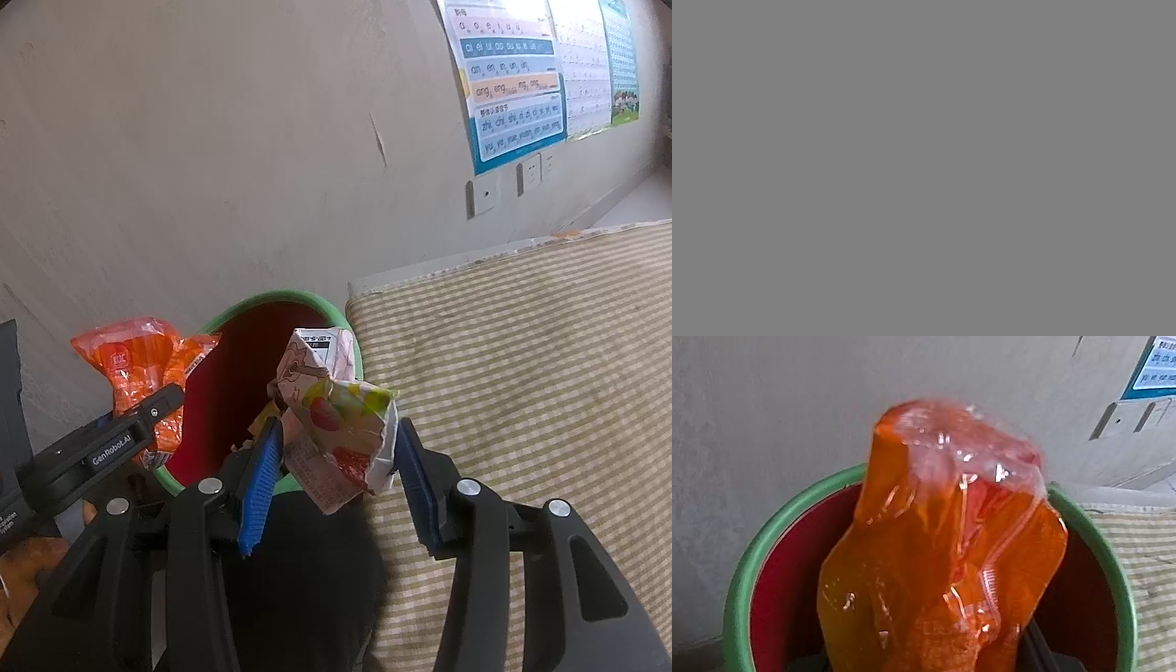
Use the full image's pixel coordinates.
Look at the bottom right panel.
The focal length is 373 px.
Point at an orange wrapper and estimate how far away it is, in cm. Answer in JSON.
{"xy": [940, 599], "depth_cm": 8.4}
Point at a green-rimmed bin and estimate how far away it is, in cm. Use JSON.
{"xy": [1124, 611], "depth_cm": 21.5}
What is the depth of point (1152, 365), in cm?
55.1
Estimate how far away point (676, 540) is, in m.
0.343
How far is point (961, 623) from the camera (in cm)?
8.3
